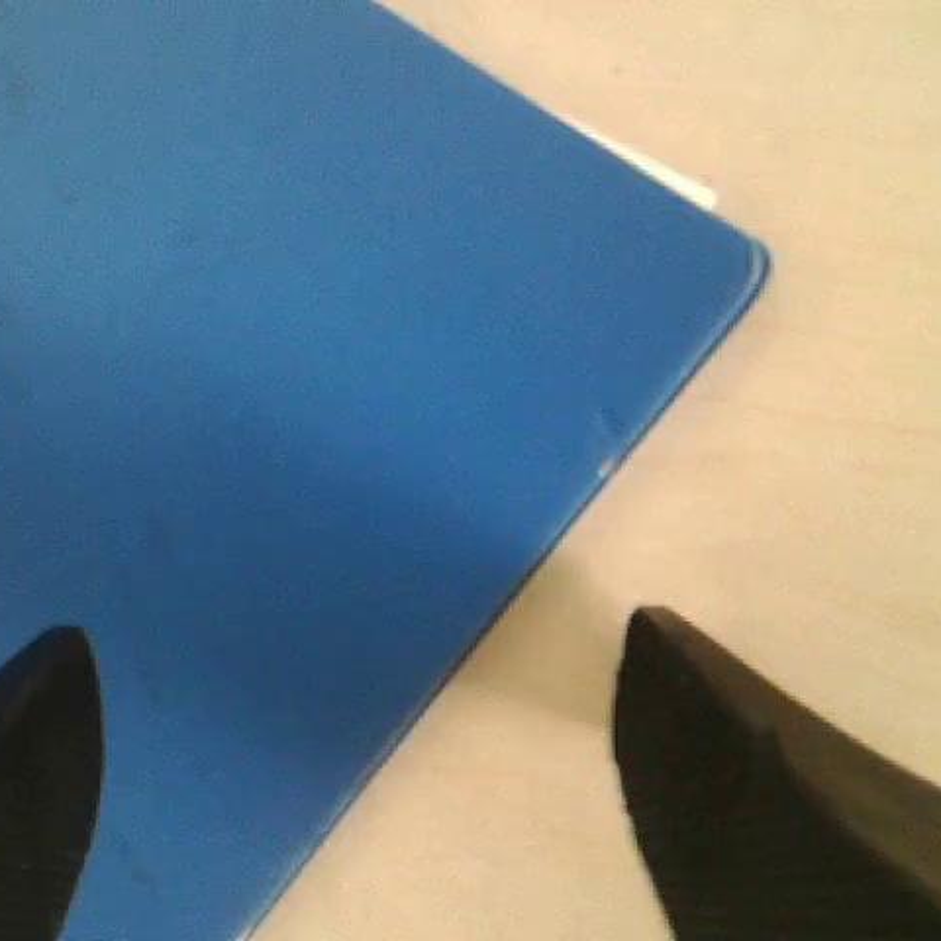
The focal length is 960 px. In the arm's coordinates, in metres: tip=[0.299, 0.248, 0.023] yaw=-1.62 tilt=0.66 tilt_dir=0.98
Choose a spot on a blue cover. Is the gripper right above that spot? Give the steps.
Blue cover: pixel (255, 412)
Where the gripper would land: (418, 674)
Offset right in the image ~ -0.027 m
Offset up in the image ~ 0.035 m
Image right, in the arm's axes = (cos(yaw), sin(yaw)) = (cos(-1.62), sin(-1.62)) = (-0.049, -0.999)
Image up, in the arm's axes = (-sin(yaw), cos(yaw)) = (0.999, -0.049)
Move = offset right * image right + offset up * image up = -0.027 * (-0.049, -0.999) + 0.035 * (0.999, -0.049) = (0.036, 0.025) m
Target = tip + move = (0.299, 0.248) + (0.036, 0.025) = (0.335, 0.273) m
Length of the move = sqrt(0.036**2 + 0.025**2) = 0.044 m
Lined up (within 0.02 m)? 0.044 >= 0.02, so no
